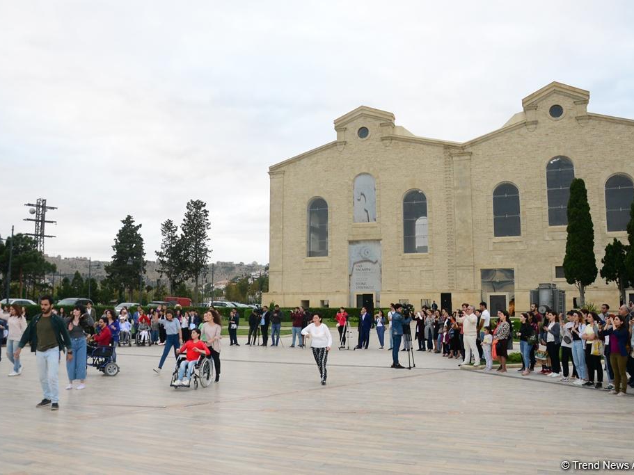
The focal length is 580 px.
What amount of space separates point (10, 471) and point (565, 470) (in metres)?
5.85

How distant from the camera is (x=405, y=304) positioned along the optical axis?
21686 mm

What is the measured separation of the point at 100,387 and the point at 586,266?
34.3 metres

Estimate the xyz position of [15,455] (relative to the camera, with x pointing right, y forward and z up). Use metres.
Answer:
(-3.47, 6.63, -2.52)

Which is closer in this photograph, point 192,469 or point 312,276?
point 192,469

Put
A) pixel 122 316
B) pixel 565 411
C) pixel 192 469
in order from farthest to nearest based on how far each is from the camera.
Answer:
pixel 122 316 > pixel 565 411 > pixel 192 469

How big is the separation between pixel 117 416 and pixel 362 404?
4214 millimetres

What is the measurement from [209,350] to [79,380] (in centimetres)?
279

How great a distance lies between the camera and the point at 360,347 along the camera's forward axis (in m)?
24.6

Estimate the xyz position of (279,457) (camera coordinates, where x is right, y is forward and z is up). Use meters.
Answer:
(-0.43, 6.62, -2.53)

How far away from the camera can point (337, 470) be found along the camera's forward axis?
611cm

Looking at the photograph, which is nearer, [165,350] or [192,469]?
[192,469]

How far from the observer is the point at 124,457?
660cm

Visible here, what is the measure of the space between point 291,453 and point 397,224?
139 ft

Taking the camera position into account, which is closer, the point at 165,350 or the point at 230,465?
the point at 230,465

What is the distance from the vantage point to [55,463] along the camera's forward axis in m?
6.30

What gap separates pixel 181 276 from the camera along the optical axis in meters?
79.4

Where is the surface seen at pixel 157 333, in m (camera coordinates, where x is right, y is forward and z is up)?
(-7.61, 27.51, -4.59)

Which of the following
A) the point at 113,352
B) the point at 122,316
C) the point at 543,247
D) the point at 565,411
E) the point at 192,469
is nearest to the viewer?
the point at 192,469

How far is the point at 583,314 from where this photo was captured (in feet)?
45.6

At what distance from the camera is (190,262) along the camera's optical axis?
256 feet

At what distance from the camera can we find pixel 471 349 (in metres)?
17.9

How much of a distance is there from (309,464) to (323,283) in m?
43.8
